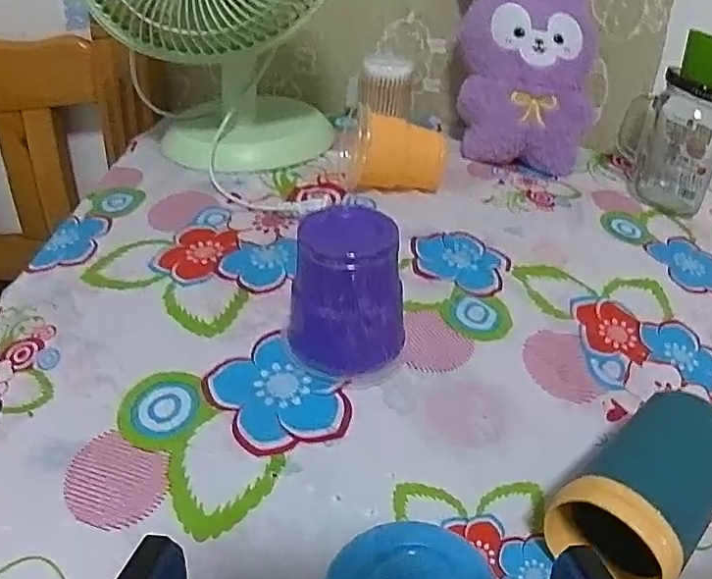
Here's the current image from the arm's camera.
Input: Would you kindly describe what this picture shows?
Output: It shows a table with a colourful floral cover, holding several cups and containers, an electric fan, a plush toy and a clear jar with a handle, with a wooden chair to the left.
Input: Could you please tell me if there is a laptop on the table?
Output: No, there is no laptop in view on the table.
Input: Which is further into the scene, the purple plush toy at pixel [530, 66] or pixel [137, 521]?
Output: purple plush toy at pixel [530, 66]
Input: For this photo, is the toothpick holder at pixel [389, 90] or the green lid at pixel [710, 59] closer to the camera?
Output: green lid
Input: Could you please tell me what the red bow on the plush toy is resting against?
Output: The bow is actually yellow rather than red, and it rests against the toy's fuzzy purple front.
